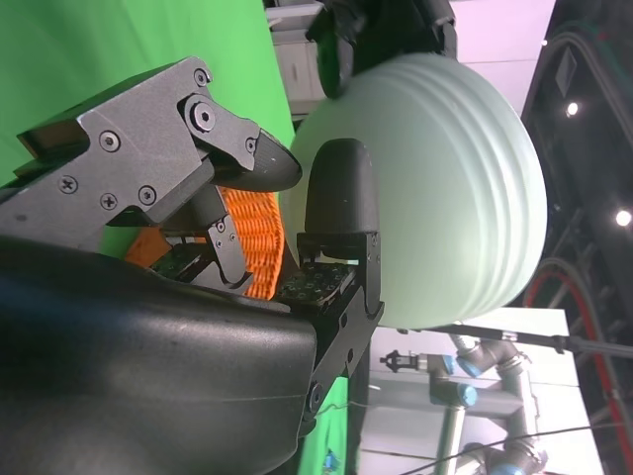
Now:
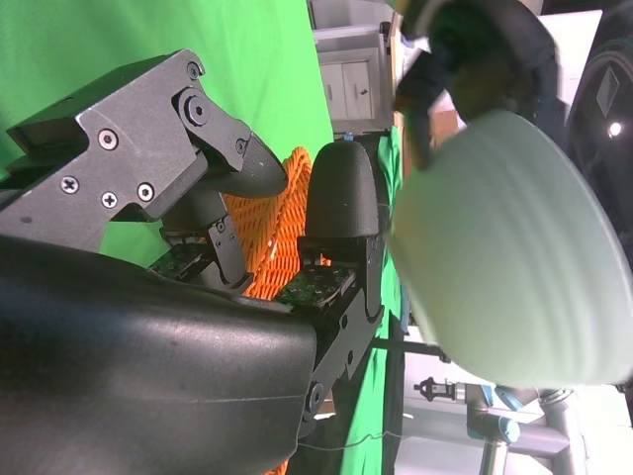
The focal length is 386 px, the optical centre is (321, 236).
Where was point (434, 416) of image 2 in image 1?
[398, 386]
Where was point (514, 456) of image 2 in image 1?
[472, 419]
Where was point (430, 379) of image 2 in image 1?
[395, 352]
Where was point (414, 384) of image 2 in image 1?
[380, 357]
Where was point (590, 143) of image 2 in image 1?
[550, 123]
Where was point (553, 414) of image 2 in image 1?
[508, 378]
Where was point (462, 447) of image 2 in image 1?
[424, 413]
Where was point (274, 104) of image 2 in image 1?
[225, 87]
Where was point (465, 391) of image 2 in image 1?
[427, 361]
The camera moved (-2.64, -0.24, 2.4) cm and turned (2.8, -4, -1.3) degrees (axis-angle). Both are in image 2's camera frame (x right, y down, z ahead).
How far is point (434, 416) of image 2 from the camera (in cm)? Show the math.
In image 1: (398, 386)
Lens distortion: small
Without the rotation = (398, 386) rotated by (-2.8, 4, 1.3) degrees = (425, 413)
Parallax in x = 425 − 434 = -9 px, too small to triangulate
Estimated depth ≈ 144.3 cm
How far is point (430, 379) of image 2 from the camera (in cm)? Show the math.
In image 1: (395, 352)
Lens distortion: small
Without the rotation = (395, 352) rotated by (-2.8, 4, 1.3) degrees = (422, 377)
Parallax in x = 422 − 430 = -8 px, too small to triangulate
Estimated depth ≈ 135.8 cm
